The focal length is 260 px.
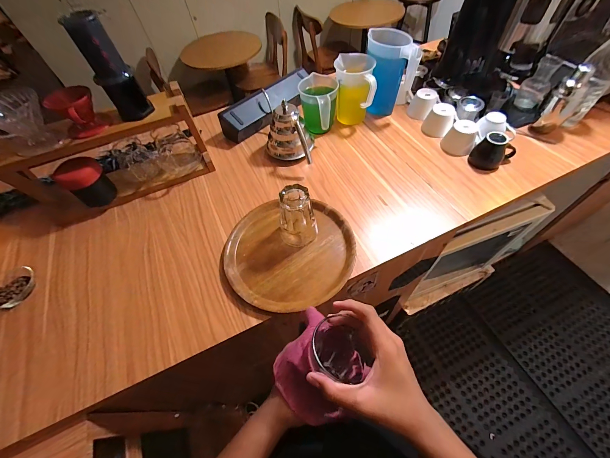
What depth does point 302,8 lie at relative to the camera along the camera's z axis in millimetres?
2041

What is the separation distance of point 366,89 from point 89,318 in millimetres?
884

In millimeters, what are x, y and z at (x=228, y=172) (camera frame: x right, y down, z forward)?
(-223, -165, 771)

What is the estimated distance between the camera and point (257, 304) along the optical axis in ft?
1.721

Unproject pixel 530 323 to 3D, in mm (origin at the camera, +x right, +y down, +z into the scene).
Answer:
(1151, 485, 1350)

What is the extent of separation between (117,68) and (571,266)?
7.319ft

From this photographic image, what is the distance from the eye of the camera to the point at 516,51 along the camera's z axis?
0.725 metres

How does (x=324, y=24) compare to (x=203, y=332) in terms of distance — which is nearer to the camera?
(x=203, y=332)

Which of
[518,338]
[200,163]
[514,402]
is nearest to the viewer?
[200,163]

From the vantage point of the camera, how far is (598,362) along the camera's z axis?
124.3cm

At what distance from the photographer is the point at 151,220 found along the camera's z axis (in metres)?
0.689

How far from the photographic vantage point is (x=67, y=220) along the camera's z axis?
698mm

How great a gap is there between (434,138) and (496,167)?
0.190m

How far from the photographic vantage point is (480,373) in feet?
4.130

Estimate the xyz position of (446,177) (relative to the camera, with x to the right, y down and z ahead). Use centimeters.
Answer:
(37.3, -13.5, 69.8)

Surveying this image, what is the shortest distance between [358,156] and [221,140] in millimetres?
440

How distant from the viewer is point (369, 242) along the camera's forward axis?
61.5 centimetres

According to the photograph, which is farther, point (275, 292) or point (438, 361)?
point (438, 361)

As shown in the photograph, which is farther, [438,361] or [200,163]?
[438,361]

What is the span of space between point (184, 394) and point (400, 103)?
114.7 centimetres

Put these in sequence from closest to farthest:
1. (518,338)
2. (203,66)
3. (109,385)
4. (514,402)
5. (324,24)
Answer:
(109,385), (514,402), (518,338), (203,66), (324,24)

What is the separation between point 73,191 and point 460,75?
1203mm

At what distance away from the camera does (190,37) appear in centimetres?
183.7
